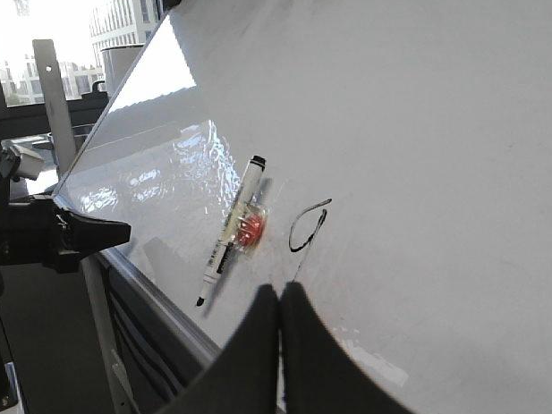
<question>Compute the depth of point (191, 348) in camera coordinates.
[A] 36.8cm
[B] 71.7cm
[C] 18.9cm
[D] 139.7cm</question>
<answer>A</answer>
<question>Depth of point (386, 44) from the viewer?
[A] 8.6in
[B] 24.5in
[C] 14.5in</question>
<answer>C</answer>
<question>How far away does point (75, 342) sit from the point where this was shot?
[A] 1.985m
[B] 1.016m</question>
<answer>B</answer>
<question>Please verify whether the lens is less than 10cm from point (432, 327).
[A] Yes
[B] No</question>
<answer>B</answer>
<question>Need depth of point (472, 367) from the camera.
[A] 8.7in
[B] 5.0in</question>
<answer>A</answer>
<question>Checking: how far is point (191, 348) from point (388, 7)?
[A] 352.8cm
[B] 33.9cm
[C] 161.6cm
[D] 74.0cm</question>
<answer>B</answer>
